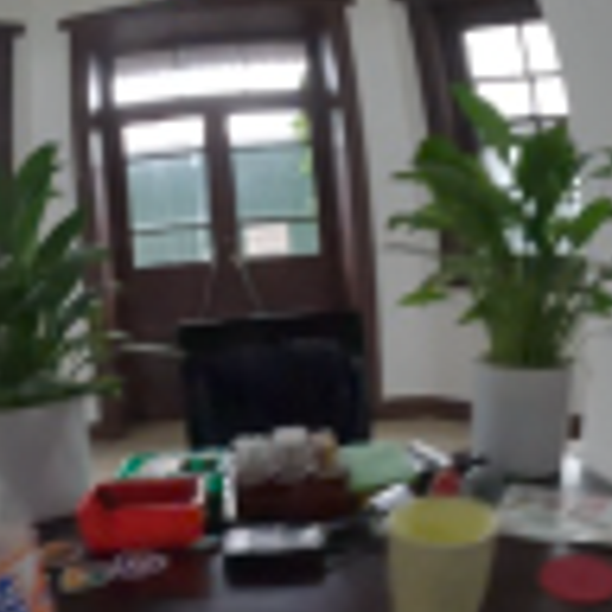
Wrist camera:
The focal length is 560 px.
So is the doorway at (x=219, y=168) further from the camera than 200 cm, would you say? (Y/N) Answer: Y
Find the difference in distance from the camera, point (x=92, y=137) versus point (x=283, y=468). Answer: 282 cm
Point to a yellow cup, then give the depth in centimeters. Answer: (x=449, y=557), 40 cm
